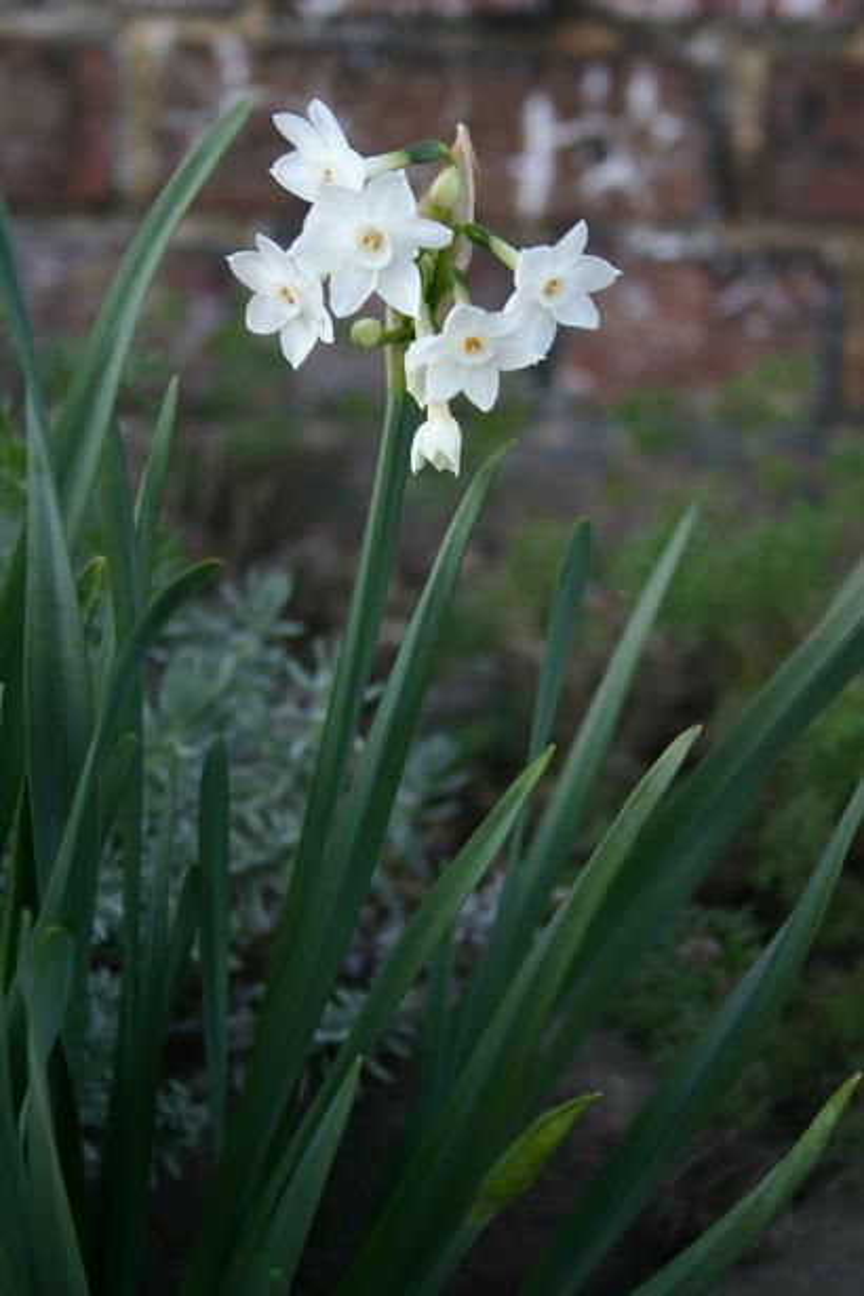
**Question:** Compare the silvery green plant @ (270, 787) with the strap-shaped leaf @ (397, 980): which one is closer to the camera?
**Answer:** The strap-shaped leaf.

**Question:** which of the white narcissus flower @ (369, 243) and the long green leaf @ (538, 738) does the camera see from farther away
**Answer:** The long green leaf.

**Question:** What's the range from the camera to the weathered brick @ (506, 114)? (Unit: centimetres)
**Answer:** It's 129.2 cm away.

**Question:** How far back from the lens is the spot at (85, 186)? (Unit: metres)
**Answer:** About 1.287 m from the camera.

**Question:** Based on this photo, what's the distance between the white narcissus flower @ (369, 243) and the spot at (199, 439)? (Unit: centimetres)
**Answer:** roughly 61.3 cm

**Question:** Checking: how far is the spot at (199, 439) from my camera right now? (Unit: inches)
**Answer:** I'd say 45.9 in.

